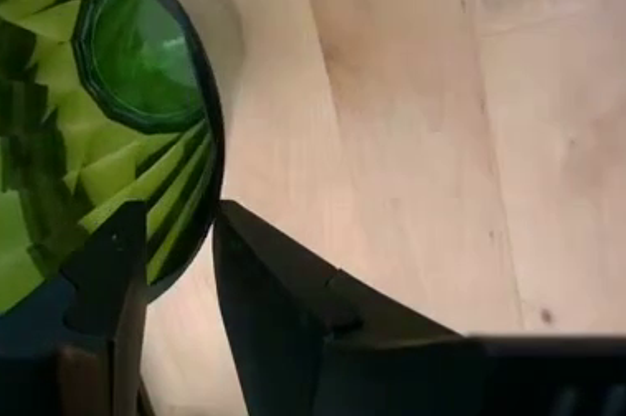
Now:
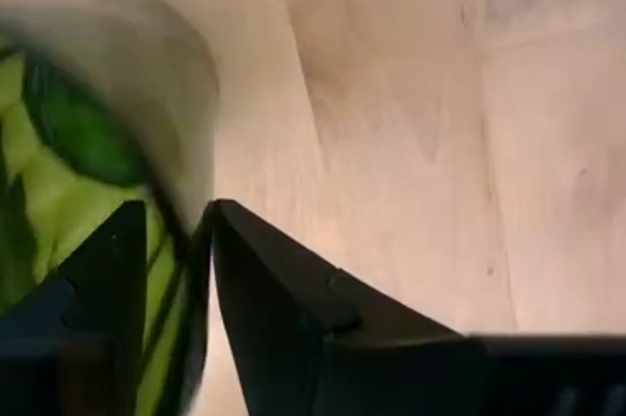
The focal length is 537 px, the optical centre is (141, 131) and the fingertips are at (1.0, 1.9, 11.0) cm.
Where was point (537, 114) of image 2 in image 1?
[531, 90]
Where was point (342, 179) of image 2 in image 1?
[355, 148]
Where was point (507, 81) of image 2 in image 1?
[503, 61]
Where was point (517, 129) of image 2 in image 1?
[513, 103]
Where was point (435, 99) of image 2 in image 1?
[439, 76]
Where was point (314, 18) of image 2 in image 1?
[332, 6]
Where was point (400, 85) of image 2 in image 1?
[408, 63]
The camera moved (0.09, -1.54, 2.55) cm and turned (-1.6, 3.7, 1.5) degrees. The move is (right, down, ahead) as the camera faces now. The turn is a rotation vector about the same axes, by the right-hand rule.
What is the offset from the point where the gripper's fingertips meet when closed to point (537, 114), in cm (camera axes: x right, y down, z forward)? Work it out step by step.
Match in image 1: (531, 90)
Lens distortion: small
With the camera's turn undone = (531, 90) rotated by (1.6, -3.7, -1.5) degrees = (480, 68)
Shift in x = 480 - 537 = -57 px
Pixels from centre = 480 - 141 = 339 px
Depth = (focal length * move right - pixels from centre * move ahead) / shift = (537 * 0.09 - 339 * 2.55) / (-57) = (48.33 - 864.45) / (-57) = -816.12 / (-57) = 14.3 cm
Right of the camera: about 10.7 cm
Down from the camera: about -0.4 cm
Offset = (right, down, depth) - fingertips = (10.7, -0.4, 14.3) - (1.0, 1.9, 11.0) = (9.7, -2.3, 3.3) cm
Would the fingertips close on that exact spot? no
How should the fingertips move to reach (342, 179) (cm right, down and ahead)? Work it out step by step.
Match in image 1: (355, 148)
Lens distortion: small
With the camera's turn undone = (355, 148) rotated by (1.6, -3.7, -1.5) degrees = (316, 128)
Shift in y = 128 - 179 = -51 px
Pixels from centre = 128 - 131 = -3 px
Depth = (focal length * move down - pixels from centre * move ahead) / shift = (537 * (-1.54) - (-3) * 2.55) / (-51) = (-826.98 - (-7.65)) / (-51) = -819.33 / (-51) = 16.1 cm
Right of the camera = (x - centre x) * depth / focal length = (342 - 141) * 16.1 / 537 = 6.0 cm
Down from the camera = (y - centre y) * depth / focal length = (179 - 131) * 16.1 / 537 = 1.4 cm
Offset = (right, down, depth) - fingertips = (6.0, 1.4, 16.1) - (1.0, 1.9, 11.0) = (5.0, -0.5, 5.1) cm
Would the fingertips close on that exact spot? no
